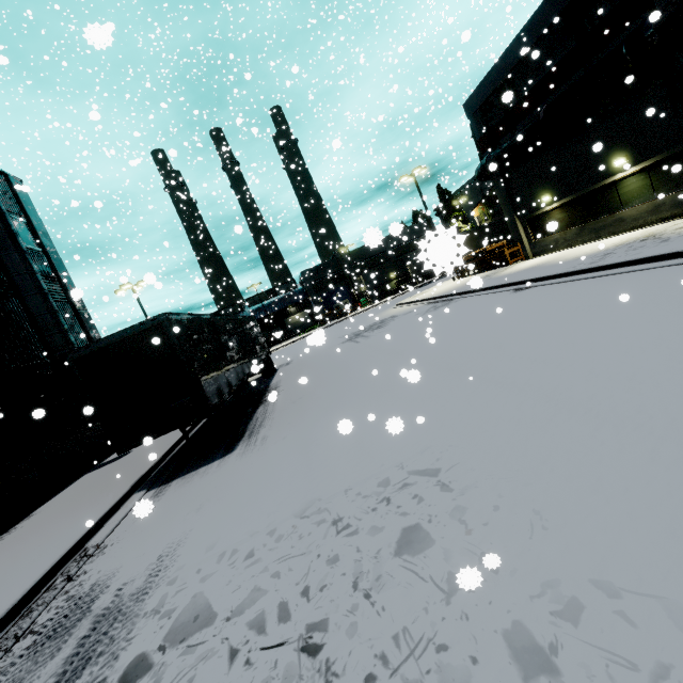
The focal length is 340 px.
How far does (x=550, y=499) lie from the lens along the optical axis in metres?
3.20

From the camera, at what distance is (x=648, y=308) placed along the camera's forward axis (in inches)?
262

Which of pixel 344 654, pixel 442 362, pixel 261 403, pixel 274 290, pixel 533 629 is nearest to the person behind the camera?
pixel 533 629

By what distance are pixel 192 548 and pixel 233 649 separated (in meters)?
2.42

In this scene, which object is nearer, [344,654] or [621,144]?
[344,654]

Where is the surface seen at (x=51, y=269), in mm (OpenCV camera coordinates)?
(-15086, -3751, 17781)

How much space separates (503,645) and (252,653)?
2.09m

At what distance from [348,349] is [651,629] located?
1676 cm

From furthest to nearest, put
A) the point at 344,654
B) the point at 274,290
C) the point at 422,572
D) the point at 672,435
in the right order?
1. the point at 274,290
2. the point at 672,435
3. the point at 422,572
4. the point at 344,654

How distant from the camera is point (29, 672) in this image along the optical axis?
3939 millimetres

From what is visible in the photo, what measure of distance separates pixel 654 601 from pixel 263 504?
4.78 m

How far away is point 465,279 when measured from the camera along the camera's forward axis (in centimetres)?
2738

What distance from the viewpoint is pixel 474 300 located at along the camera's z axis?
55.1 feet

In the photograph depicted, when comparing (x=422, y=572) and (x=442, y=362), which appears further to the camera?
(x=442, y=362)

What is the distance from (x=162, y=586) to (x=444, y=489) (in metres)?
3.89

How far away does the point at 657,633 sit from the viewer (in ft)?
6.48

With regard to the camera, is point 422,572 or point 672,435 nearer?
point 422,572

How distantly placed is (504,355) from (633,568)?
5507 mm

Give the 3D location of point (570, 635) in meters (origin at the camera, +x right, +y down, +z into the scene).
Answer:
(1.43, 1.83, 2.13)

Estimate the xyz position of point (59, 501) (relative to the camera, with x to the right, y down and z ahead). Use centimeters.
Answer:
(-908, 513, 1098)

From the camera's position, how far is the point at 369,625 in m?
2.75

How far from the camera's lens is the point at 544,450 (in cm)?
391

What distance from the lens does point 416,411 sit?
655 centimetres
